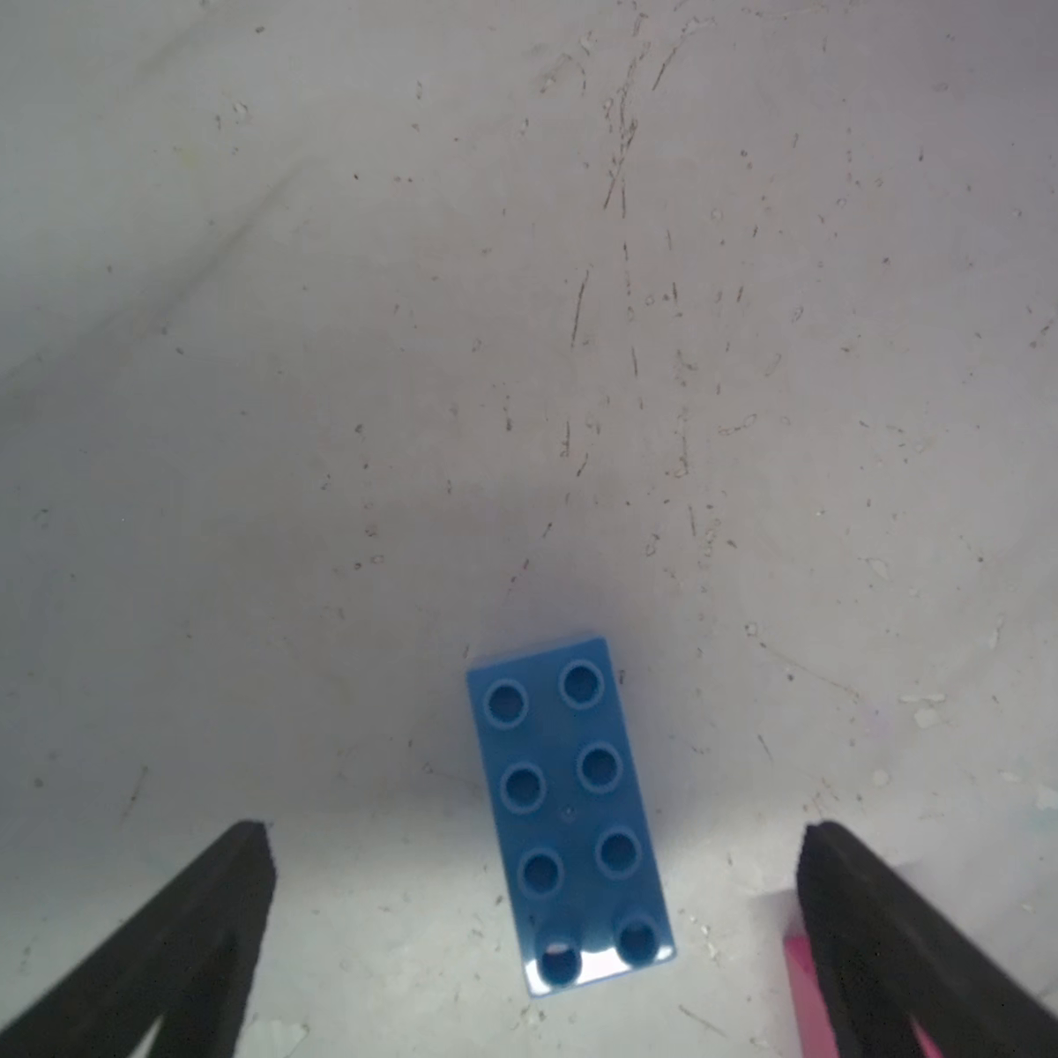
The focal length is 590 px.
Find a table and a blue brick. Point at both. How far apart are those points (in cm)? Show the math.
Table: at (533, 320), depth ≈ 15.4 cm
Blue brick: at (570, 815), depth ≈ 12.3 cm
Difference in the image plane ≈ 10.6 cm
Depth difference = 15.4 − 12.3 = 3.1 cm
Distance = √(difference in the image plane² + depth difference²) = √(10.6² + 3.1²) = 11.0 cm
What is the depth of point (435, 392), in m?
0.151
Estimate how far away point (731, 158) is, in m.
0.160
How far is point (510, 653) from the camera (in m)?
0.145
